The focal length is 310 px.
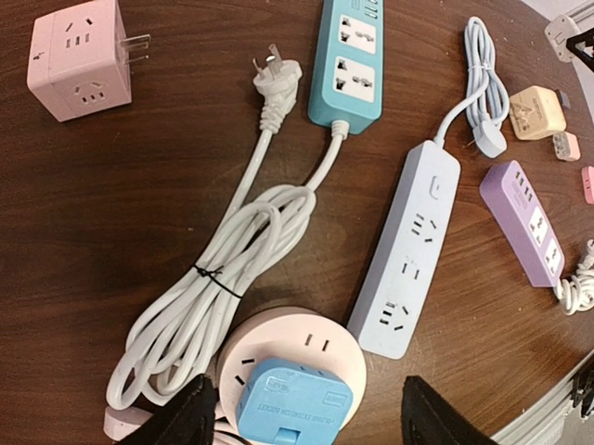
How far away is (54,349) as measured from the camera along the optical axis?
16.0 cm

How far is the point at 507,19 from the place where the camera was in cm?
36.9

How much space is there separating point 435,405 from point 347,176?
0.630 feet

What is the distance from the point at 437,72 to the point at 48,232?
0.38m

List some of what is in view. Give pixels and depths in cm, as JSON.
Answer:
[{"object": "round pink socket", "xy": [297, 338], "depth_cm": 18.6}, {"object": "teal strip", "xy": [348, 60], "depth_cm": 21.6}, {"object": "purple strip", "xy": [529, 223], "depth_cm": 27.0}, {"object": "pale blue strip", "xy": [408, 251], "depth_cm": 21.9}, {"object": "pink cube socket", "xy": [79, 56], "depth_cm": 12.9}, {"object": "blue plug", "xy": [292, 403], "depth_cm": 16.4}]

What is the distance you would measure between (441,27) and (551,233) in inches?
11.03

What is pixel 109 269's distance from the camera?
180mm

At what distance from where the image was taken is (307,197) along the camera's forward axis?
0.19m

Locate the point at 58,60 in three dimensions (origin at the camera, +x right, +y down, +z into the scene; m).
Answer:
(-0.145, -0.100, 0.124)

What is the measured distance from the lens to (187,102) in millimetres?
205

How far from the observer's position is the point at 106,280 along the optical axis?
0.18 m

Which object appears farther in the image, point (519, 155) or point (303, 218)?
point (519, 155)

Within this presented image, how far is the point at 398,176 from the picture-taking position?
25.5 centimetres

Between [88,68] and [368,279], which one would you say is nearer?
[88,68]

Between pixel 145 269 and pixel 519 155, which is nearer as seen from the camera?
pixel 145 269

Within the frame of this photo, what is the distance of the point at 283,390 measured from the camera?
163 millimetres

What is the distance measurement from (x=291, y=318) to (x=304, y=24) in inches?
9.79

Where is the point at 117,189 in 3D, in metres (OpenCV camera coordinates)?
(-0.128, -0.029, 0.186)
